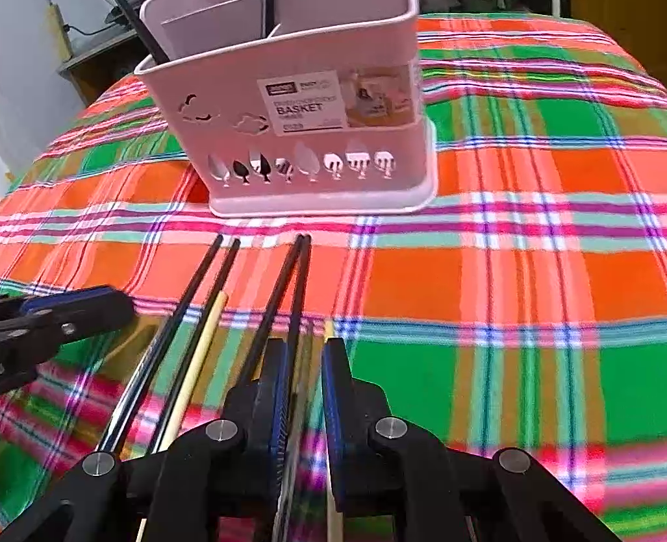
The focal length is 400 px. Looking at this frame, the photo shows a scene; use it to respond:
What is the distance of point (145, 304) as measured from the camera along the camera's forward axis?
21.7cm

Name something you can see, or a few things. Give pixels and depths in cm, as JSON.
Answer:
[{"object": "plaid-covered table", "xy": [595, 238], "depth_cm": 17.5}, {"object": "pink utensil basket", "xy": [303, 101], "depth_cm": 17.7}]

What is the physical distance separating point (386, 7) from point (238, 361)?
7.49 inches

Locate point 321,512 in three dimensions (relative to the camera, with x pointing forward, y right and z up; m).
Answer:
(0.133, -0.003, -0.093)

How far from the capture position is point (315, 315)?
0.624 feet

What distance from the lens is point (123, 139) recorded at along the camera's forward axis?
0.356 metres

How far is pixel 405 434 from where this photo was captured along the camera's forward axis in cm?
8.0

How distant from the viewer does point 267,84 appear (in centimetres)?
17.1

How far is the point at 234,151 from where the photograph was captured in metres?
0.213

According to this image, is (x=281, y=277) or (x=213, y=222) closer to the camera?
(x=281, y=277)

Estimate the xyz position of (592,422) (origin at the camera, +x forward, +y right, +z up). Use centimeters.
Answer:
(12.7, 10.4, -6.1)

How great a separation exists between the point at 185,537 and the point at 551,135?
277 millimetres

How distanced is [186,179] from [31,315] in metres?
0.179

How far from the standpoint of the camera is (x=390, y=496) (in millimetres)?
70

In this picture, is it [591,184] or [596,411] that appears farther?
[591,184]

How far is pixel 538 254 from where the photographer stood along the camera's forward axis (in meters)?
0.180

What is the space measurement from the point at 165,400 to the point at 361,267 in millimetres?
118

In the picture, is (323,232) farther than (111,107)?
No
